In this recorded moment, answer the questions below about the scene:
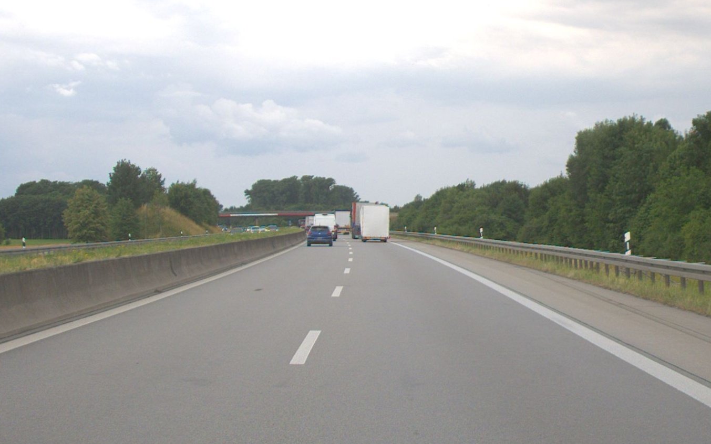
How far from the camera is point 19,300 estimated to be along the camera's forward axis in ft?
79.3

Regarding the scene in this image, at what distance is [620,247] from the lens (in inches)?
1936

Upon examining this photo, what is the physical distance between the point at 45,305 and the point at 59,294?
1.36 meters

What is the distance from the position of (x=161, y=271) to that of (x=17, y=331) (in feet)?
52.5

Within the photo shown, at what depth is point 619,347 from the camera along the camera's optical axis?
71.3 ft

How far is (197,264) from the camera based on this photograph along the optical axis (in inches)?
1825

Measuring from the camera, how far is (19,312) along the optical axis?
78.5 feet

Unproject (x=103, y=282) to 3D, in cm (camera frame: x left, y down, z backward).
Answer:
(435, 104, -3116)

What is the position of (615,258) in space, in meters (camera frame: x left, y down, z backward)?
(-6.97, 0.97, -48.13)

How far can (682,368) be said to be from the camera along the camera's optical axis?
1848 cm

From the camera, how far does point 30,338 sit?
2276cm

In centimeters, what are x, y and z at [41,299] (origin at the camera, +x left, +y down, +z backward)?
(447, 110, -2570)

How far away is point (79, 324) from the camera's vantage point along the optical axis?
25.8 m

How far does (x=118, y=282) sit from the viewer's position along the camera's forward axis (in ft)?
107
